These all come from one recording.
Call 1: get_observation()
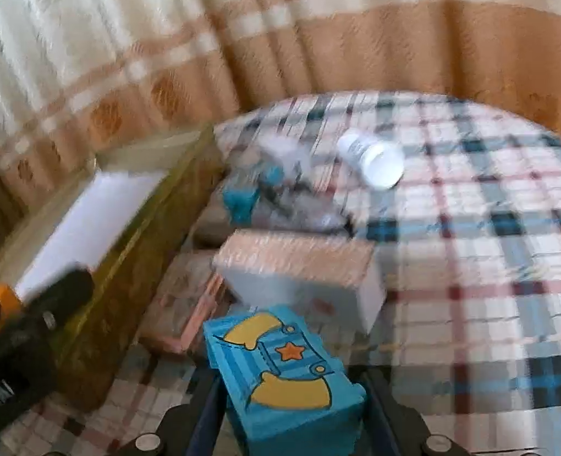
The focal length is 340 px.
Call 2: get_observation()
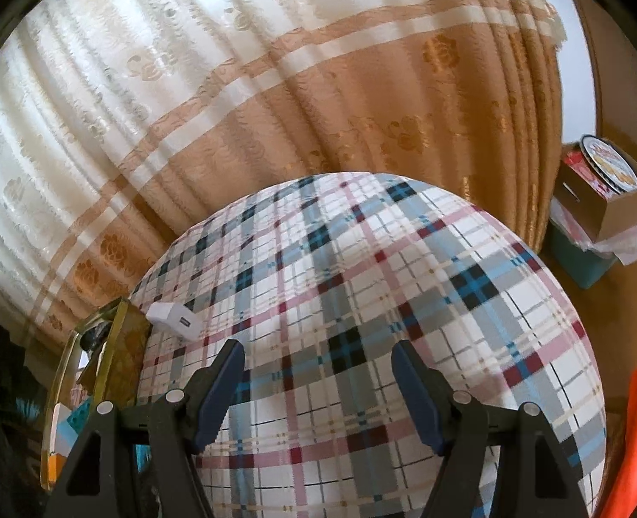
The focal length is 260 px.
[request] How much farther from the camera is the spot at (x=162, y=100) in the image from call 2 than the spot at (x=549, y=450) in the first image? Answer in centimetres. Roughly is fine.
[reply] 21 cm
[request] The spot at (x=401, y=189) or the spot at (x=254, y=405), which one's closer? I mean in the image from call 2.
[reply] the spot at (x=254, y=405)
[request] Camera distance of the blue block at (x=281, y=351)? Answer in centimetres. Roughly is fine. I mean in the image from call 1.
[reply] 11 cm
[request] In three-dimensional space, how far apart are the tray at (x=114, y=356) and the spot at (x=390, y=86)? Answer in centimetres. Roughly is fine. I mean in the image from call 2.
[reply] 55 cm
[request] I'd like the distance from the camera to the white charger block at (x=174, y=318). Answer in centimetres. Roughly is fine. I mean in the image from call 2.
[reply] 20 cm
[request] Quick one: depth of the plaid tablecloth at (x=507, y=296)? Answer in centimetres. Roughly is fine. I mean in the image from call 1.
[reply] 14 cm
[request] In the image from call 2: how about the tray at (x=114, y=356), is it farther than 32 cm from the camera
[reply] no
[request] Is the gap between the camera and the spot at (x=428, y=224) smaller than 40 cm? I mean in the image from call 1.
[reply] yes
